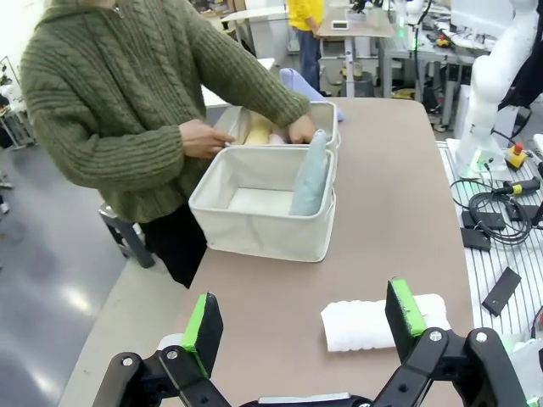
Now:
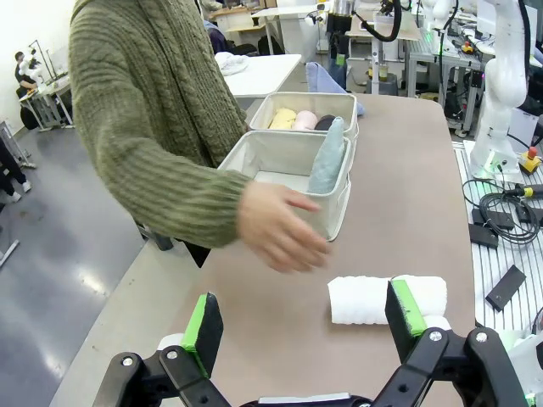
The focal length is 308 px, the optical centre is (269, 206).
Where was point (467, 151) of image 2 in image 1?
[452, 150]
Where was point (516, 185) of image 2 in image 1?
[504, 182]
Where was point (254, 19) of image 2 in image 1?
[224, 23]
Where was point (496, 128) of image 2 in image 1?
[481, 126]
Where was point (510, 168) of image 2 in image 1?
[497, 165]
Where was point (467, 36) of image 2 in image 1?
[441, 29]
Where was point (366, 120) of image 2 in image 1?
[345, 125]
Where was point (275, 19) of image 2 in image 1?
[245, 22]
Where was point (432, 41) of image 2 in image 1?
[405, 36]
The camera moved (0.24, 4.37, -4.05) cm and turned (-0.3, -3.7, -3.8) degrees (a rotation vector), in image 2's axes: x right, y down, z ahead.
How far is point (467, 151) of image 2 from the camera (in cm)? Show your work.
In image 1: (452, 150)
Lens distortion: too large to triangulate
Depth: about 104.3 cm
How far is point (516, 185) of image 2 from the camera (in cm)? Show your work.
In image 1: (504, 182)
Lens distortion: too large to triangulate
Depth: about 82.7 cm
